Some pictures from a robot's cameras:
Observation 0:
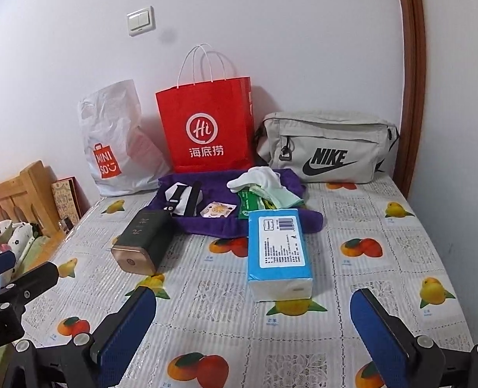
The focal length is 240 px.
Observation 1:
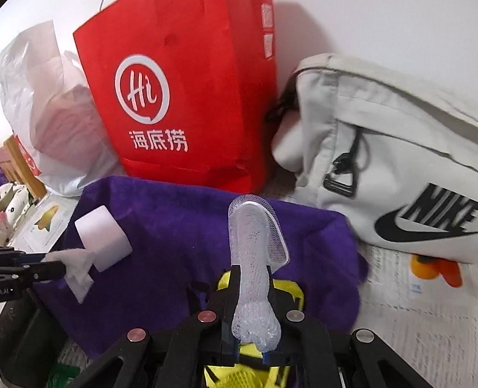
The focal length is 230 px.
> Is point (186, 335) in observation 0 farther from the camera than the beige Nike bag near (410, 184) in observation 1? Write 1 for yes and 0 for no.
1
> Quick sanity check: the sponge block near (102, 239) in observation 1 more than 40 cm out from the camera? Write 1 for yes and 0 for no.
0
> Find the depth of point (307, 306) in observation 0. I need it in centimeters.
Approx. 30.8 cm
